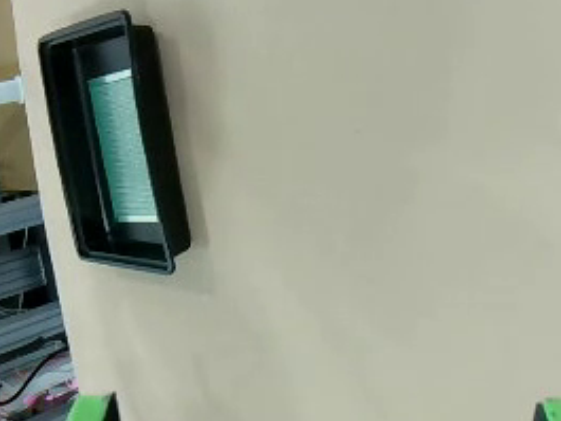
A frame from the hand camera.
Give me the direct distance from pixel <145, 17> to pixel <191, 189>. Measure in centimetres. It's about 13.0 cm.
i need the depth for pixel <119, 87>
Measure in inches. 22.3 in or so.
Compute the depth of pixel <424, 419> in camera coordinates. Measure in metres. 0.438 m, roughly.
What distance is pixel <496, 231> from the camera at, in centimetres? I'd say 37.4 cm.
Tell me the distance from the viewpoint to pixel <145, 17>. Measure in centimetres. I'd say 53.3 cm.
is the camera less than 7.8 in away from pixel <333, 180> Nope.
